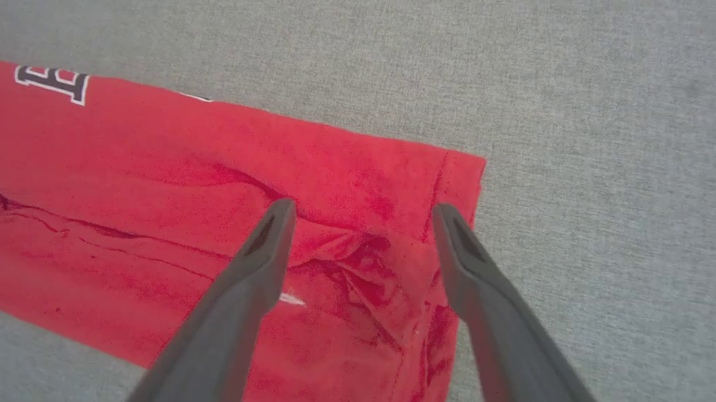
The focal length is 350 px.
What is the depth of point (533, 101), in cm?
17.4
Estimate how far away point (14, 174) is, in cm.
19.7
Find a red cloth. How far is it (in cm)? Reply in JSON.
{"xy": [118, 177], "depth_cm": 19.0}
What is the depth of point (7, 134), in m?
0.203
